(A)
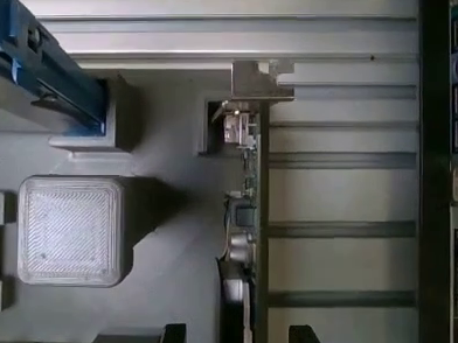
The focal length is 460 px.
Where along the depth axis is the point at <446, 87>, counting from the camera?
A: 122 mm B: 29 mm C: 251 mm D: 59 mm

C

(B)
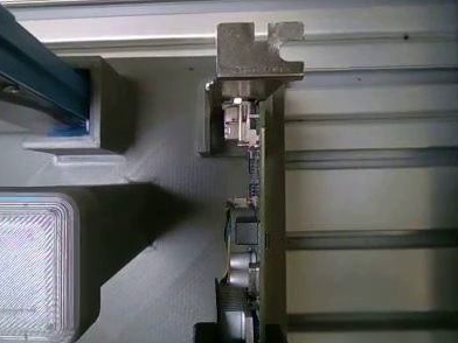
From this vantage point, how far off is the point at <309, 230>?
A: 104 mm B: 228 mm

B

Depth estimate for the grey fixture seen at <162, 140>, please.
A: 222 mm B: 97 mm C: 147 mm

A

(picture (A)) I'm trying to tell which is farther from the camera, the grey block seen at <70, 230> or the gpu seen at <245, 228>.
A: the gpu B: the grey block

A

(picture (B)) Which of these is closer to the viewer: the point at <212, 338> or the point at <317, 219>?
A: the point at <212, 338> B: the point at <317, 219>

A

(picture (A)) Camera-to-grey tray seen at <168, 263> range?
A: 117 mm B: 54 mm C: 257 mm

C

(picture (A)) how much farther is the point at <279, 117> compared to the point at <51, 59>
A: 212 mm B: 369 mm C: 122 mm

C

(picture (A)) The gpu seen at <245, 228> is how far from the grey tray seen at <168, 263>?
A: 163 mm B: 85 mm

B

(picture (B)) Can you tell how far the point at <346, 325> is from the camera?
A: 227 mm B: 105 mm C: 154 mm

A

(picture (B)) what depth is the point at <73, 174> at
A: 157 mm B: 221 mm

B

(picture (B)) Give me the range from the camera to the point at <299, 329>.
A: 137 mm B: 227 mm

B

